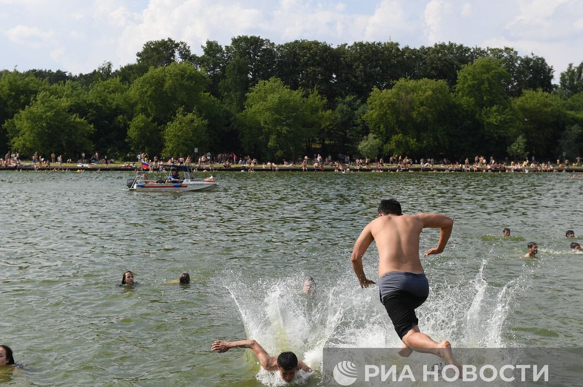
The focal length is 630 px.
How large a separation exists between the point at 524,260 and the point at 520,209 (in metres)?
18.0

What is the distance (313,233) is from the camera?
29458mm

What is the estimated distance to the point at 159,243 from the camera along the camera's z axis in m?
26.7

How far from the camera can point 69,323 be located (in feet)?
49.3

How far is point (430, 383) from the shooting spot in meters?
9.93

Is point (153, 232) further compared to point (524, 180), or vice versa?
point (524, 180)

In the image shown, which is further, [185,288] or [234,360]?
[185,288]

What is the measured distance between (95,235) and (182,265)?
879 cm

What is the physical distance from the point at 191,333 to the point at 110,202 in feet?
103

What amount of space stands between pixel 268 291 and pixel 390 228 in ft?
30.1

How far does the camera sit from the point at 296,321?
14.3 metres

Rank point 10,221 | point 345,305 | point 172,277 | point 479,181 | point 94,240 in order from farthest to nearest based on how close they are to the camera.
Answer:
point 479,181 > point 10,221 > point 94,240 > point 172,277 > point 345,305

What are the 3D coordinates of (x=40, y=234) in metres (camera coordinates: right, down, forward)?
(-11.41, 1.90, 29.28)

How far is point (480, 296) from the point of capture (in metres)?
15.4

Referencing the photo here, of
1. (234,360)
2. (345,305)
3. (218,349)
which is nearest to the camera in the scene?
(218,349)

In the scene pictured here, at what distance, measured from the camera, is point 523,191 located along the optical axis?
176ft

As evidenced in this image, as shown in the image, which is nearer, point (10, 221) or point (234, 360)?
point (234, 360)

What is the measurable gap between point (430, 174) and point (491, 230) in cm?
4959

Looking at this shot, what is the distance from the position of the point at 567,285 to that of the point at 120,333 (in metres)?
12.9

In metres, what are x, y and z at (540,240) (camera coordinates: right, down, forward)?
(10.77, 2.05, 26.78)

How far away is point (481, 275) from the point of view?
20.2m

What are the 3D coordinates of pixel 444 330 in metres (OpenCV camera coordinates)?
(3.14, 2.81, 12.73)

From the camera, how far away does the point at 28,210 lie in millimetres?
38790
